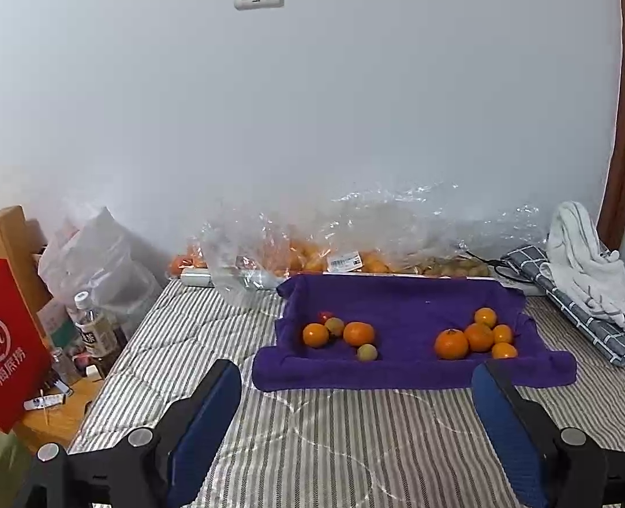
depth of point <436, 350> - 41.3cm
distance from point <472, 191> to point <502, 254> - 13.9cm
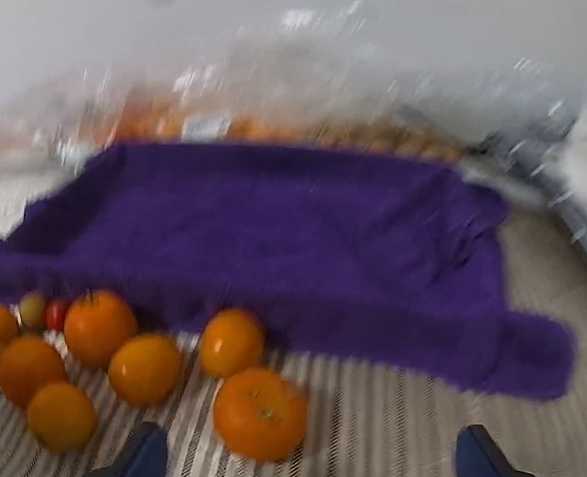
depth of point <306, 198> - 35.5cm
distance from point <81, 115> to point <306, 198> - 29.9cm
